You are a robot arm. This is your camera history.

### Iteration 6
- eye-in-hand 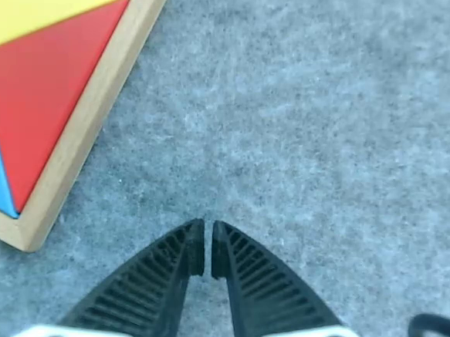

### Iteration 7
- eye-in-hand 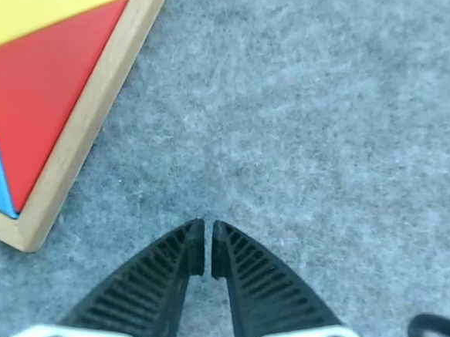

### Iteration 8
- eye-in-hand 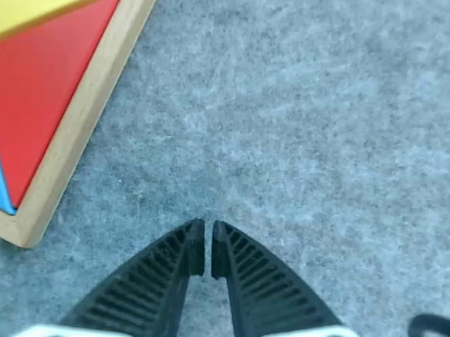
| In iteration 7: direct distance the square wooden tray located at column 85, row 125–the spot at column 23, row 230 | 46mm |
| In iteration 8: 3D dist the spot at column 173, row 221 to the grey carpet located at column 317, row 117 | 72mm |
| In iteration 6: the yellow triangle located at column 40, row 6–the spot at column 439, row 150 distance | 171mm |
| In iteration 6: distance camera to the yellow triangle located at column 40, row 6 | 144mm |
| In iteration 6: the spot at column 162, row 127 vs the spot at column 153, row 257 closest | the spot at column 153, row 257 |
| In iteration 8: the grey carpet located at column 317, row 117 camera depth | 140mm |
